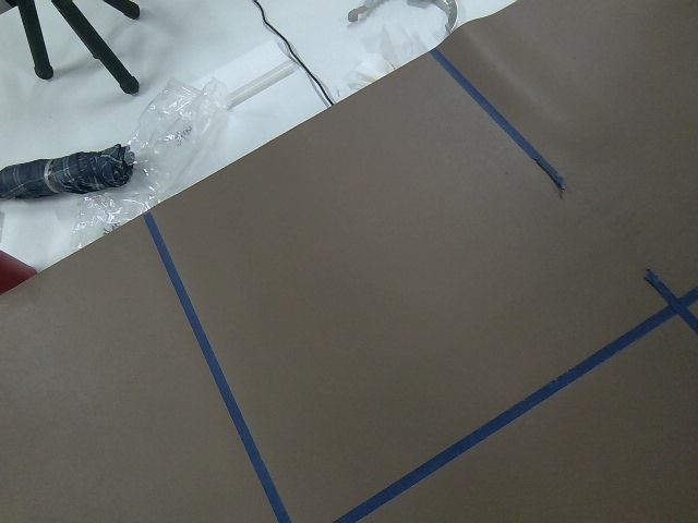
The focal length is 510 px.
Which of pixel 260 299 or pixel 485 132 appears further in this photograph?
pixel 485 132

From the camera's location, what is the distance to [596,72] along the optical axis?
57.9 centimetres

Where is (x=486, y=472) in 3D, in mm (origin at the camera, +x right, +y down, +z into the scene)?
(118, 178, 434)

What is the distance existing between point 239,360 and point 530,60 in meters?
0.477

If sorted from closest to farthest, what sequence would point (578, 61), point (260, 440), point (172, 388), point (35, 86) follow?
point (260, 440) < point (172, 388) < point (578, 61) < point (35, 86)

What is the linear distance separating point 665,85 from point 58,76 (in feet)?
2.998

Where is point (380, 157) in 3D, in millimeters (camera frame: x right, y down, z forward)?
(35, -122, 579)

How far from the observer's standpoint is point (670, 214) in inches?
19.62

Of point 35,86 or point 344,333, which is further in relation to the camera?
point 35,86

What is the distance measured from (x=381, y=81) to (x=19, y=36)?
74.5 centimetres

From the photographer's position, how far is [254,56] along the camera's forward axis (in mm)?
816

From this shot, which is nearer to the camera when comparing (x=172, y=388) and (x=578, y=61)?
(x=172, y=388)

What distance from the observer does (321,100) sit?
2.488 ft

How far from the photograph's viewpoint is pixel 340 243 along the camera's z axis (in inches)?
21.38

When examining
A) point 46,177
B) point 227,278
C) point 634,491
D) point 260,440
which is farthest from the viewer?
point 46,177

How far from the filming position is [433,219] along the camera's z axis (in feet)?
1.761

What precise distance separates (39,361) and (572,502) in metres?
0.540

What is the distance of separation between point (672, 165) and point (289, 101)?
1.675 ft

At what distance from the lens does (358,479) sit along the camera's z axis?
448 mm

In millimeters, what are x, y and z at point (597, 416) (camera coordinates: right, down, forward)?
(214, 132, 437)

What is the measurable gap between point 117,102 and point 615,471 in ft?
2.757

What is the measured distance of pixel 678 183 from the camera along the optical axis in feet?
1.672

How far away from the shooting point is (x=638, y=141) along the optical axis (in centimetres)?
53.6
